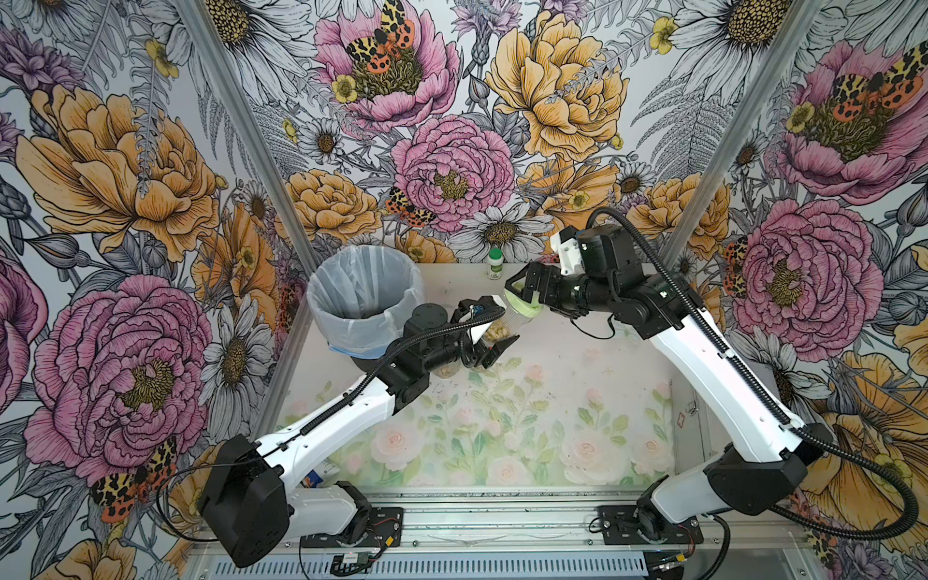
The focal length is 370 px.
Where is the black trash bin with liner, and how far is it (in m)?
(355, 289), 0.933 m
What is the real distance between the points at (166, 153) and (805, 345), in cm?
129.3
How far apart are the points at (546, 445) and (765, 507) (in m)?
0.484
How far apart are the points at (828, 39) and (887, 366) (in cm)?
61.0
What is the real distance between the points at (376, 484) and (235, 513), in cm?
42.2
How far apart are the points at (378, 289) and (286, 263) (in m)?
0.347
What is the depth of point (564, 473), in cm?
82.3
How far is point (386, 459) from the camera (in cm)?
84.7
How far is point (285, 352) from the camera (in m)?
1.085
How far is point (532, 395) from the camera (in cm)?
94.8
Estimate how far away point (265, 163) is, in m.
0.954
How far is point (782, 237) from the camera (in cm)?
80.0
